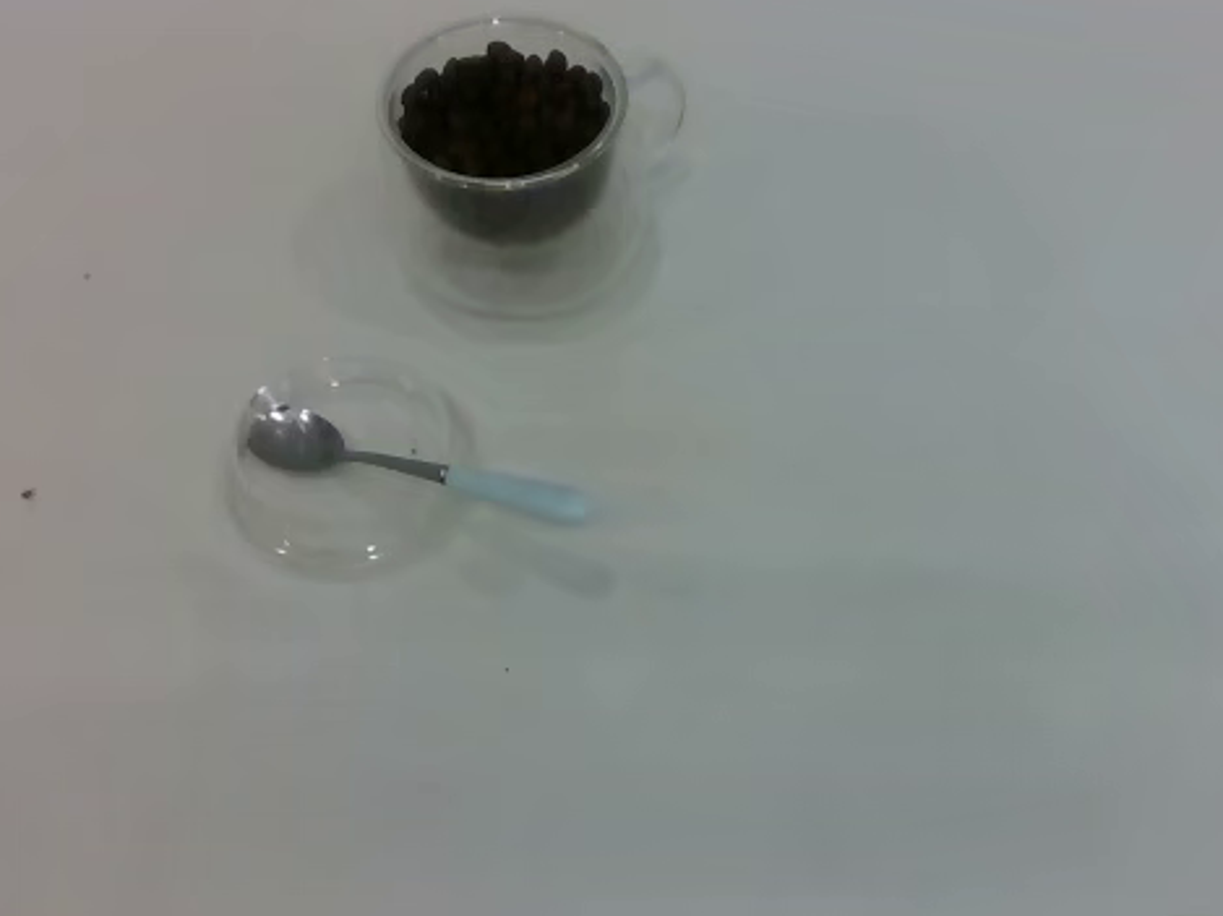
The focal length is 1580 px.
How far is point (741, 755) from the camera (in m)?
0.512
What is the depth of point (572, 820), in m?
0.499
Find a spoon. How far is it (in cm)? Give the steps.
Position in the image: (290, 439)
Opposite edges: (249, 428), (588, 513)
Span in the image = √((588 - 249)² + (513 - 428)²) = 349 px
Actual span ≈ 12.5 cm
Depth = focal length · actual span / span in the image = 1580 · 12.5 / 349 = 56.6 cm
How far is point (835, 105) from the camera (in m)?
0.671
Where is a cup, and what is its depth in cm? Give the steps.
Position in the image: (528, 244)
Opposite edges: (463, 307), (559, 23)
Span in the image = √((559 - 463)² + (307 - 23)²) = 300 px
Actual span ≈ 11.0 cm
Depth = focal length · actual span / span in the image = 1580 · 11.0 / 300 = 57.9 cm
